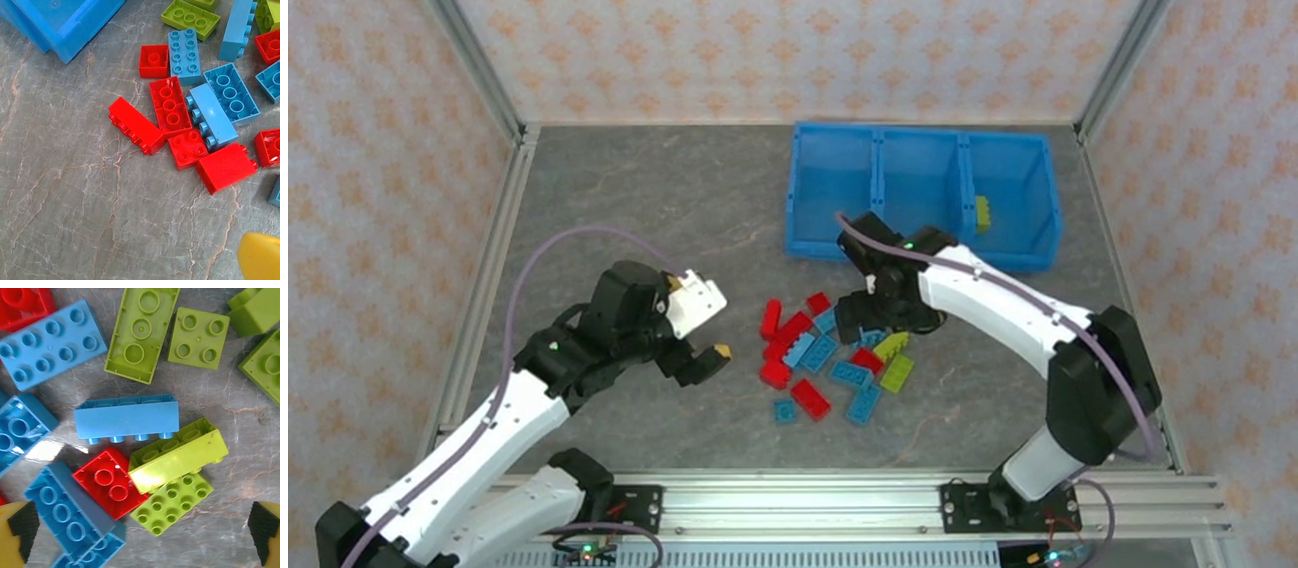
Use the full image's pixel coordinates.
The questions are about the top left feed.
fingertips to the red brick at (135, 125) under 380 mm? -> yes
